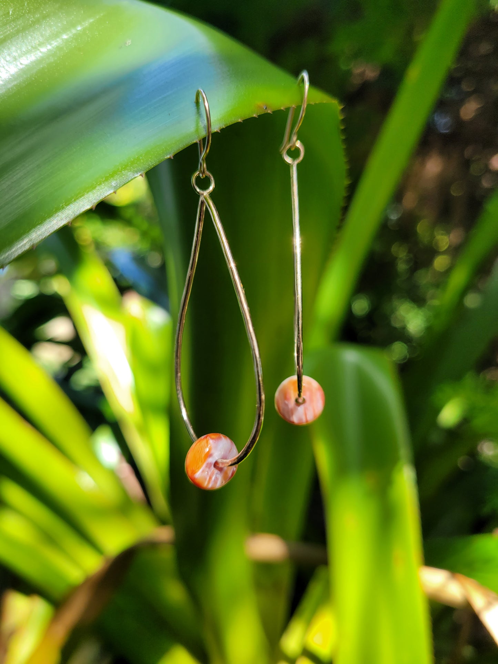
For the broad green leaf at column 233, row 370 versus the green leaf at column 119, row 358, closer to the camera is the broad green leaf.
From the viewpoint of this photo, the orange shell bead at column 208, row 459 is 91 mm away.
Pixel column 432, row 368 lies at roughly 182 mm from the camera.
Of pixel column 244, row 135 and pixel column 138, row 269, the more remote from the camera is pixel column 138, row 269.
